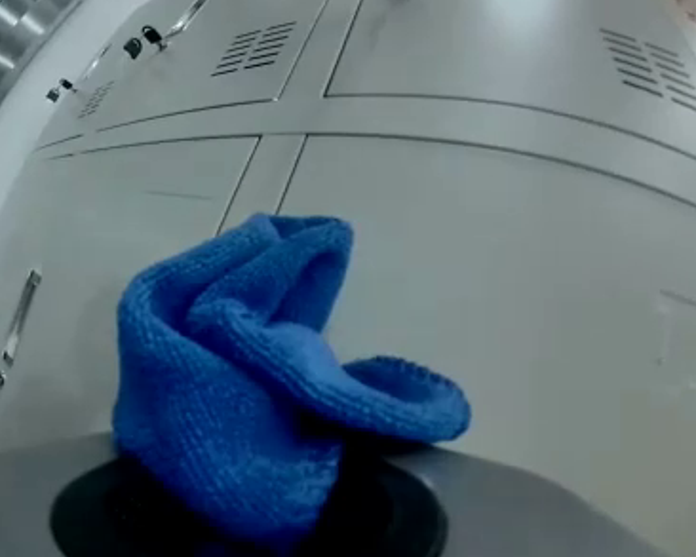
1. How far apart are the point at (97,92) and the point at (246,198) in real space, point to point? Reply in plain English.
About 0.411 meters.
2. depth from camera for the point at (97,92)
Reply in plain English.
That's 0.274 meters.
3. Between the point at (280,211) and the point at (229,115), how far is it? Reply in plain English.
Around 0.100 meters, point to point.
4. How far does the camera sit from the point at (229,115)? Reply in plain English.
0.171 meters.
5. Is the point at (246,198) nearer to the point the photo was taken from than the point at (310,375)?
No
6. I'd like the distance from the camera to the point at (423,29). Reply in plain English.
0.160 meters, roughly.
